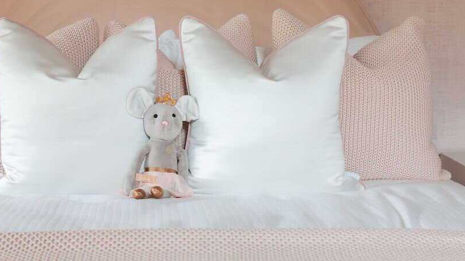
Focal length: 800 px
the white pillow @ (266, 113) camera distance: 213.2 cm.
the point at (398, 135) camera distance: 238.2 cm.
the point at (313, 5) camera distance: 291.9 cm.
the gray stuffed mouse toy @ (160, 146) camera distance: 219.5 cm.
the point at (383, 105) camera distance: 239.5 cm.
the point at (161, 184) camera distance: 214.3 cm.
